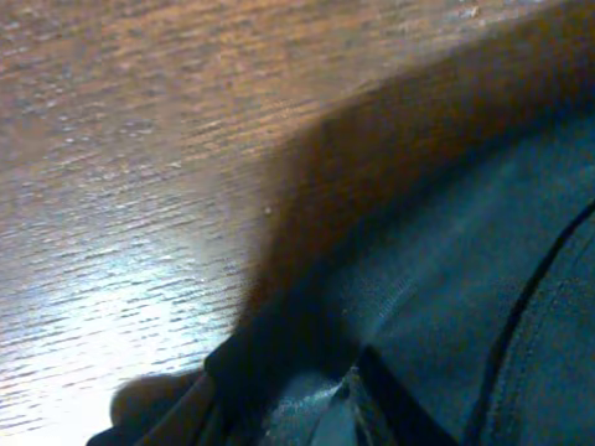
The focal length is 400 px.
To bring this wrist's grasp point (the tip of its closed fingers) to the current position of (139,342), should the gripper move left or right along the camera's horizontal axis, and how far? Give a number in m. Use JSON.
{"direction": "left", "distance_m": 0.038}

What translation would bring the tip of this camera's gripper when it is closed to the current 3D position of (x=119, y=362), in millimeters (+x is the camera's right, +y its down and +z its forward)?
(-44, 1, 4)

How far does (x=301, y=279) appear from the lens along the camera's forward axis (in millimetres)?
84

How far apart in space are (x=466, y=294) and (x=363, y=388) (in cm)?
2.8

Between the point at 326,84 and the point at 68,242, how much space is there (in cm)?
6.3

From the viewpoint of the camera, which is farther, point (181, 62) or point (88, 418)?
point (88, 418)

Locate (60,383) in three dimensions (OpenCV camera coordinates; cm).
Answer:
(-6.1, 4.1, 10.3)

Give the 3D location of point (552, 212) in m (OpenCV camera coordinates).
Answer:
(0.048, -0.002, 0.075)

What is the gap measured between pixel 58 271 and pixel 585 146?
0.108 metres

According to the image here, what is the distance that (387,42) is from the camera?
69 millimetres

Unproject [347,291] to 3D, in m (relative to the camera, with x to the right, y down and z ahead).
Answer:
(0.010, 0.014, 0.080)

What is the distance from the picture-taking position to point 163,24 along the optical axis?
68mm

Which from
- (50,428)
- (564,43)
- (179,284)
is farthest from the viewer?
(50,428)

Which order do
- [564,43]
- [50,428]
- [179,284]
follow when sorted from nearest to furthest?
[564,43] → [179,284] → [50,428]

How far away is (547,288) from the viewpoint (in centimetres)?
8.3

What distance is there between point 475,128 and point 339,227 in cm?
3.2

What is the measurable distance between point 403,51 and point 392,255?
3.7 centimetres

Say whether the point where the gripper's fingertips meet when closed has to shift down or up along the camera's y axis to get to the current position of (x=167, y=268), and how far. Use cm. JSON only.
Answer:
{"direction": "up", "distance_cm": 2.4}

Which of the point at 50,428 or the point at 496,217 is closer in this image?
the point at 496,217

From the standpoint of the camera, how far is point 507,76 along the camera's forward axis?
6.7 centimetres

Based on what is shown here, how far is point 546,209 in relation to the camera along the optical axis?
75mm

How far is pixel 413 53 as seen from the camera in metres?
0.070

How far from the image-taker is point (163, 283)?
8.9 centimetres

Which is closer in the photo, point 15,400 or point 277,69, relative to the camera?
point 277,69

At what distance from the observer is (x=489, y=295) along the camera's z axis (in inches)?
3.25

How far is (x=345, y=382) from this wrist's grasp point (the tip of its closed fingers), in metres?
0.015

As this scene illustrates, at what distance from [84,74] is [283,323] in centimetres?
6.0
